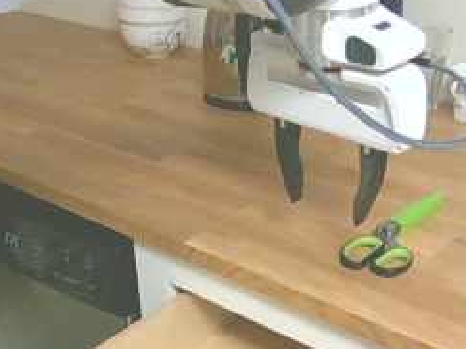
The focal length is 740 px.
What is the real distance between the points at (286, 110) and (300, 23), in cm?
10.9
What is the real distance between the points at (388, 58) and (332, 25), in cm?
5.9
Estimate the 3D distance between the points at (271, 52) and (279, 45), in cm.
1.1
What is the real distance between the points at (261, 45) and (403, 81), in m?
0.164
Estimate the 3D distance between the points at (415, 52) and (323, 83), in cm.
9.5
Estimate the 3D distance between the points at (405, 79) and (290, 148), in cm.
16.7
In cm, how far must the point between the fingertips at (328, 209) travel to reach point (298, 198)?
3.9
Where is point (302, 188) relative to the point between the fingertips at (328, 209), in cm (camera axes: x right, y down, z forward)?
-2.7, -2.5, 1.8
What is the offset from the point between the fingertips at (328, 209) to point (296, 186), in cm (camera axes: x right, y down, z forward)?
-3.4, -2.6, 0.9
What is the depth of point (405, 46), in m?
0.634
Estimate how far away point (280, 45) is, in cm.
72.3
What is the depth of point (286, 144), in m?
0.781
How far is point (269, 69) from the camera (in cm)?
74.6
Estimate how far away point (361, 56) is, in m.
0.638
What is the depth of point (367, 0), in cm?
64.2
